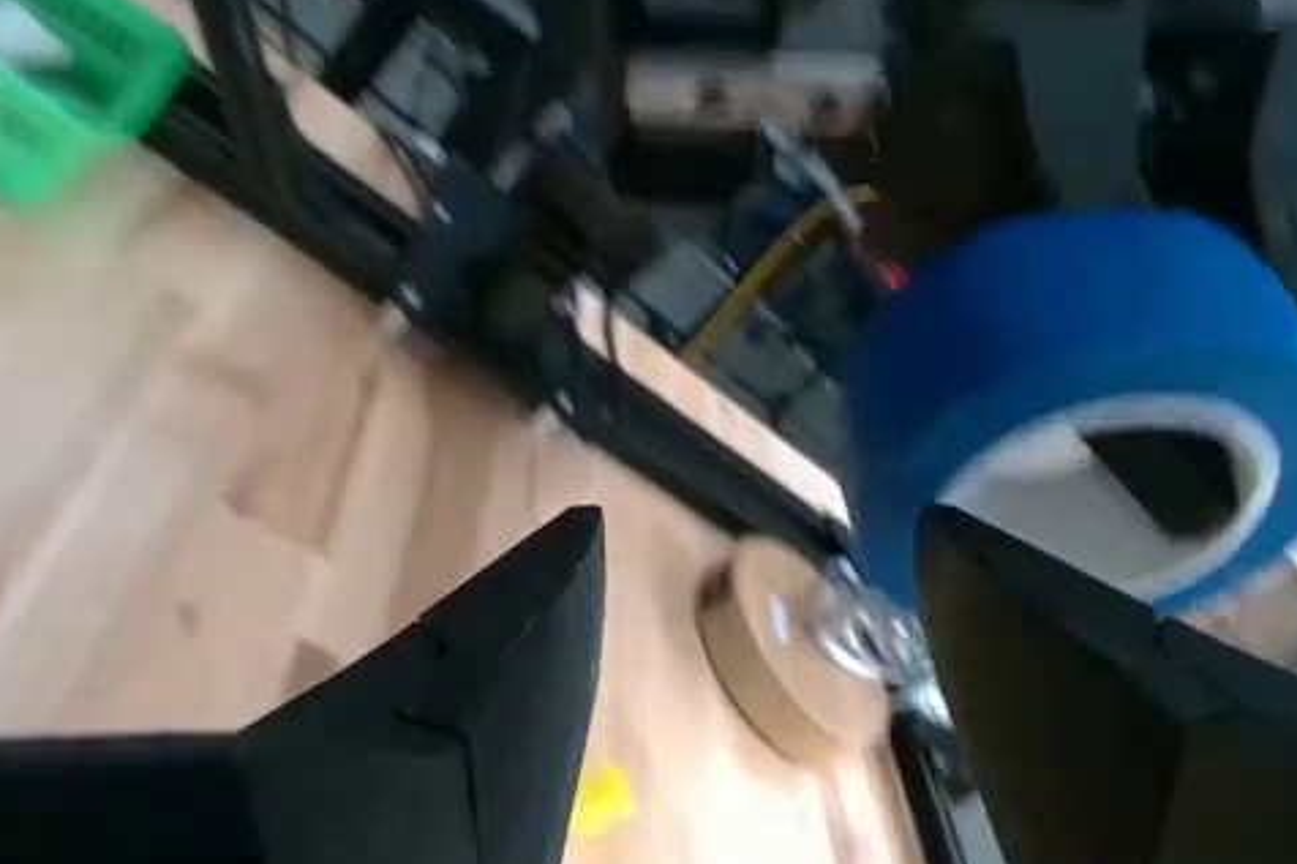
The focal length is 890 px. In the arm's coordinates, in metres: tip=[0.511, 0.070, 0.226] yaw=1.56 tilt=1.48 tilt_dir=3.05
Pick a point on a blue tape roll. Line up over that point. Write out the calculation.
Blue tape roll: pixel (1088, 306)
Spot straight below the gripper: (779, 538)
Gap right in the picture ≈ 0.007 m
Gap up in the picture ≈ 0.007 m
Picture right, in the arm's axes = (cos(yaw), sin(yaw)) = (cos(1.56), sin(1.56)) = (0.011, 1.000)
Picture up, in the arm's axes = (-sin(yaw), cos(yaw)) = (-1.000, 0.011)
Move = gap right × picture right + gap up × picture up = 0.007 × (0.011, 1.000) + 0.007 × (-1.000, 0.011) = (-0.007, 0.007) m
New position = tip + move = (0.511, 0.070) + (-0.007, 0.007) = (0.504, 0.077) m
Length of the move = √((-0.007)² + 0.007²) = 0.010 m
Lined up before the move (within 0.02 m)? 0.010 < 0.02, so yes
